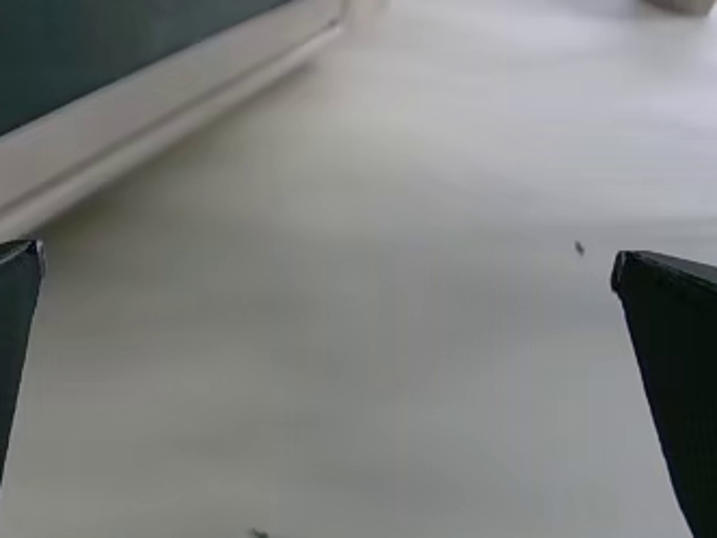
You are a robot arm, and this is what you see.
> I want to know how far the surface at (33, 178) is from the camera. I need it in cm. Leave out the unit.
17.4
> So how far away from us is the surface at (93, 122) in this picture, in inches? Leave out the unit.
7.4
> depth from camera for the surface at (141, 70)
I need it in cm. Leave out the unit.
20.0
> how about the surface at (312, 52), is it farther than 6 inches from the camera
Yes
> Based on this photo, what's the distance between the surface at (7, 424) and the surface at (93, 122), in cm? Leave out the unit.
11.7
